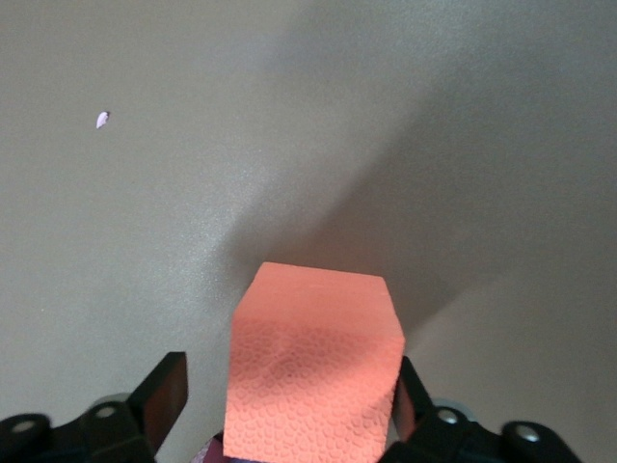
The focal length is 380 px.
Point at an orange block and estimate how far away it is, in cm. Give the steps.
Pixel: (318, 341)
Endpoints: (230, 357), (395, 378)
Apparent size = sqrt((395 - 230)^2 + (378 - 357)^2) = 166 px
True size: about 5.8 cm
Depth = focal length * true size / apparent size = 380 * 5.8 / 166 = 13.3 cm
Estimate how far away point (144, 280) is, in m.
0.194
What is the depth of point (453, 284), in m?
0.184
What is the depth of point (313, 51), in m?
0.165
